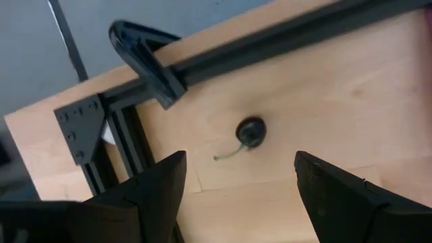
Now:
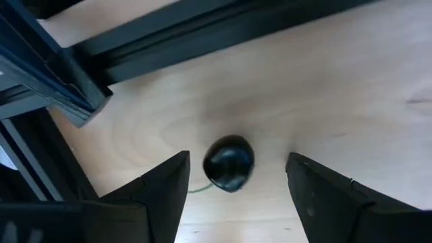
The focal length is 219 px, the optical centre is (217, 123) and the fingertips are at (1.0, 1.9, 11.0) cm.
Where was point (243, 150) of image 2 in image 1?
[259, 124]
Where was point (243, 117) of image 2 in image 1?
[258, 104]
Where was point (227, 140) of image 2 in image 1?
[249, 119]
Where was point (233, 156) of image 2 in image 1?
[252, 127]
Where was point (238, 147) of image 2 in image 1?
[256, 122]
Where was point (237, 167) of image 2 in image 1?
[255, 133]
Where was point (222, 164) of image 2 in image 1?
[246, 132]
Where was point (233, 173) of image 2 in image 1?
[253, 136]
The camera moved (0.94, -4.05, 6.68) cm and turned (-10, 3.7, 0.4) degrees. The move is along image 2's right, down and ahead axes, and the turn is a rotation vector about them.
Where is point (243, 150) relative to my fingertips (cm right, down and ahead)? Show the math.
In image 1: (259, 124)
Lens distortion: small
Without the rotation = (259, 124) rotated by (10, -3.7, -0.4) degrees = (245, 85)
Shift in y = 85 − 150 = -65 px
Pixels from centre = 85 − 123 = -38 px
Depth = (focal length × move down − pixels from centre × move ahead) / shift = (219 × (-4.05) − (-38) × 6.68) / (-65) = (-886.95 − (-253.84)) / (-65) = -633.11 / (-65) = 9.7 cm
Right of the camera = (x − centre x) × depth / focal length = (243 − 217) × 9.7 / 219 = 1.2 cm
Down from the camera = (y − centre y) × depth / focal length = (150 − 123) × 9.7 / 219 = 1.2 cm
From the fingertips = (right, down, depth) − fingertips = (1.2, 1.2, 9.7) − (1.0, 1.9, 11.0) = (0.2, -0.7, -1.3) cm
Between the fingers? maybe
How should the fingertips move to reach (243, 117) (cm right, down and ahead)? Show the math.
In image 1: (258, 104)
Lens distortion: small
Without the rotation = (258, 104) rotated by (10, -3.7, -0.4) degrees = (244, 65)
Shift in y = 65 − 117 = -52 px
Pixels from centre = 65 − 123 = -58 px
Depth = (focal length × move down − pixels from centre × move ahead) / shift = (219 × (-4.05) − (-58) × 6.68) / (-52) = (-886.95 − (-387.44)) / (-52) = -499.51 / (-52) = 9.6 cm
Right of the camera = (x − centre x) × depth / focal length = (243 − 217) × 9.6 / 219 = 1.1 cm
Down from the camera = (y − centre y) × depth / focal length = (117 − 123) × 9.6 / 219 = -0.3 cm
From the fingertips = (right, down, depth) − fingertips = (1.1, -0.3, 9.6) − (1.0, 1.9, 11.0) = (0.1, -2.2, -1.4) cm
Between the fingers? no
